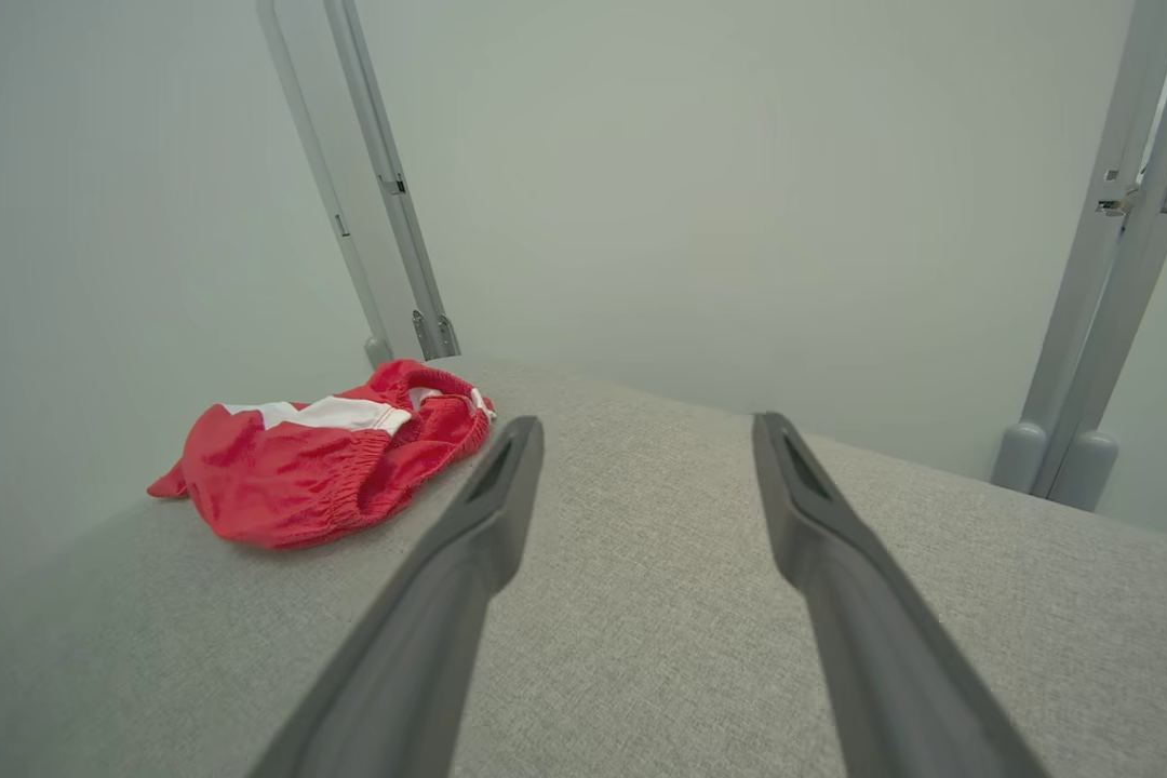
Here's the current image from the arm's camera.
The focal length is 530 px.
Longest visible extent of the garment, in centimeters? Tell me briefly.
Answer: Roughly 25.3 centimetres at its longest.
